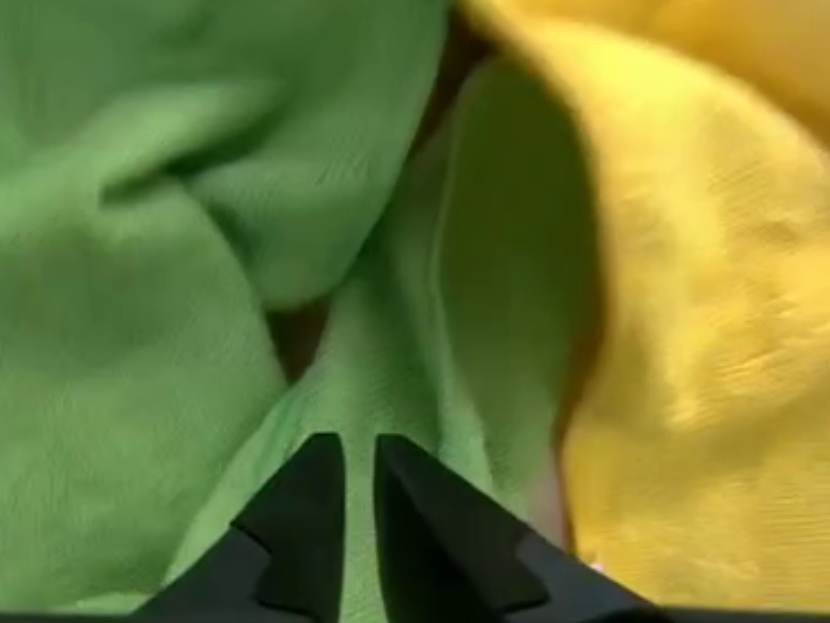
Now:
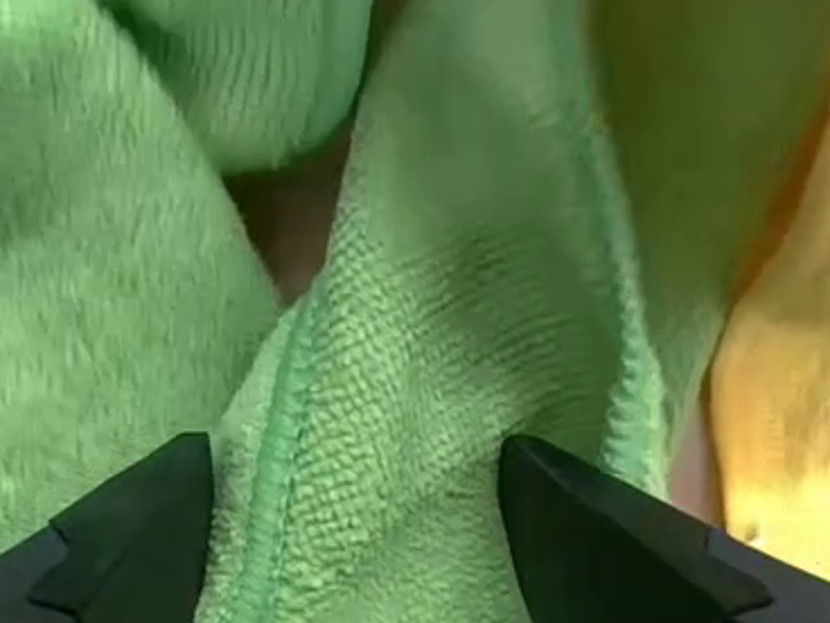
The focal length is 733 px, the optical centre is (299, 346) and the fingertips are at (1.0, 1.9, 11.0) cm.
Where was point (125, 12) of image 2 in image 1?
[226, 220]
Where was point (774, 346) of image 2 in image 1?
[594, 436]
